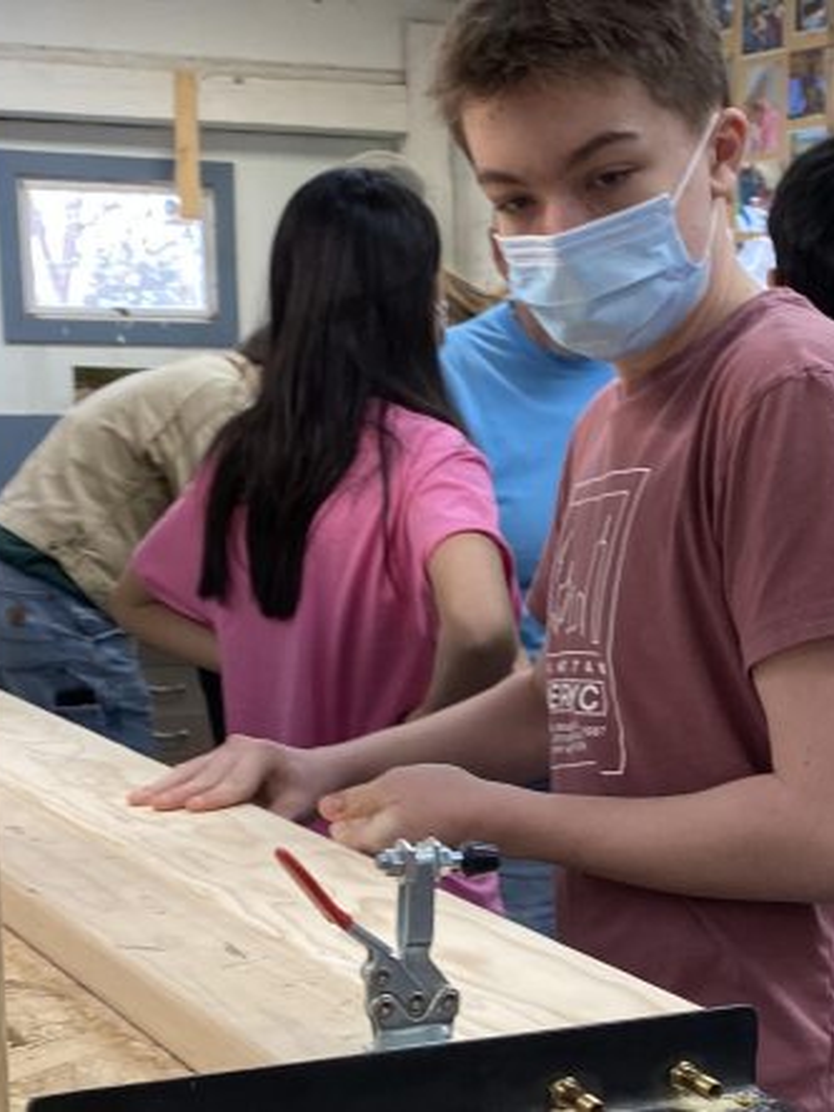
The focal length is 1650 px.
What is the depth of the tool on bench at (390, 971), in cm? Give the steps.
Endpoints: (400, 843), (400, 1049)
Real size ≈ 8.9 cm
Size in the image = 1049 − 843 = 206 px
Distance from the camera = focal length × real size ÷ size in the image = 1650 × 8.9 ÷ 206 = 71.3 cm
